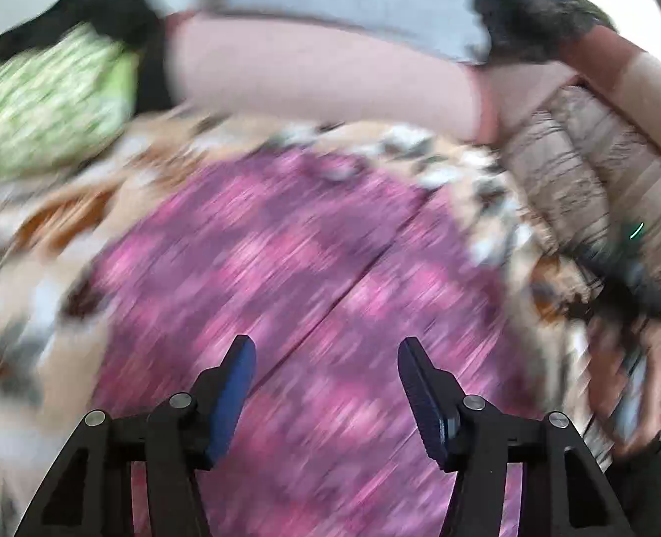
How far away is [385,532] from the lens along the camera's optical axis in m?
0.18

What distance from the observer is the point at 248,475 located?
0.614ft

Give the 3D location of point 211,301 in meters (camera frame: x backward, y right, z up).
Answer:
(-0.272, -0.111, -0.031)

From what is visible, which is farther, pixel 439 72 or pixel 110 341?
pixel 439 72

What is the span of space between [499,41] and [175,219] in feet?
2.88

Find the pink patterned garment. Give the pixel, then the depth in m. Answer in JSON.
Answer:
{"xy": [329, 293], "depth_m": 0.314}

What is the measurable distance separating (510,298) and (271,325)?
1.063 feet

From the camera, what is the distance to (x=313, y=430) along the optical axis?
223 millimetres

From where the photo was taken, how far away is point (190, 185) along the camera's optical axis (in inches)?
12.13

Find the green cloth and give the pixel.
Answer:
[27,119]

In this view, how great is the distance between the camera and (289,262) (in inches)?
12.55

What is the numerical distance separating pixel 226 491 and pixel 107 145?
464mm

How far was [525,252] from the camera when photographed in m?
0.45

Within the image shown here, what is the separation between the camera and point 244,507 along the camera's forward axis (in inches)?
6.70

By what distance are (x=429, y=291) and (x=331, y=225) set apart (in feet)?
0.45

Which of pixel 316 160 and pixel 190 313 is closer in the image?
pixel 190 313

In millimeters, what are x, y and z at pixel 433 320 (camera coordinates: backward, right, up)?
(-315, 112, -56)

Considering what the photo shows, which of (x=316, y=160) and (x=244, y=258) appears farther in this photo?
(x=316, y=160)

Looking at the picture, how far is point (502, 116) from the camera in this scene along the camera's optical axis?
617 mm
